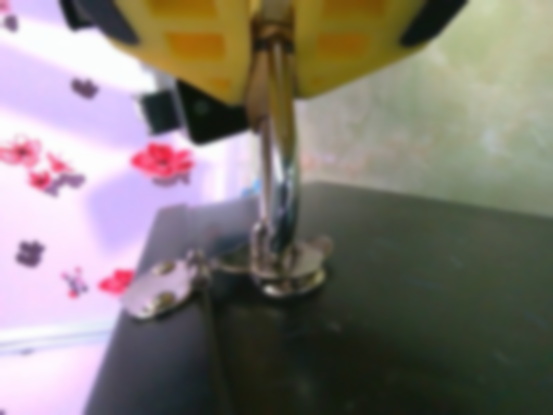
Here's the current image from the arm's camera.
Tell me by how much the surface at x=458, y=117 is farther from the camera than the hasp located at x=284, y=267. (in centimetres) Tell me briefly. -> Around 6.4 centimeters deeper.
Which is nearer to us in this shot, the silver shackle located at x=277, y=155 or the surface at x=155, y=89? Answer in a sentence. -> It's the silver shackle located at x=277, y=155.
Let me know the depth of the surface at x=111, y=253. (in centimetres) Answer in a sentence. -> I'd estimate 69.0 centimeters.
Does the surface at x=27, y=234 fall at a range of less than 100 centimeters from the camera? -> yep
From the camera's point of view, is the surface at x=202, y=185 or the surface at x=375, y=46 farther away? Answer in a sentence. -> The surface at x=202, y=185 is further.
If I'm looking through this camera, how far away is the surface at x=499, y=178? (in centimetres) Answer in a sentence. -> It's 11.5 centimeters away.
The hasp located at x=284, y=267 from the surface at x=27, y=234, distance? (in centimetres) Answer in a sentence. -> It comes to 74.3 centimeters.
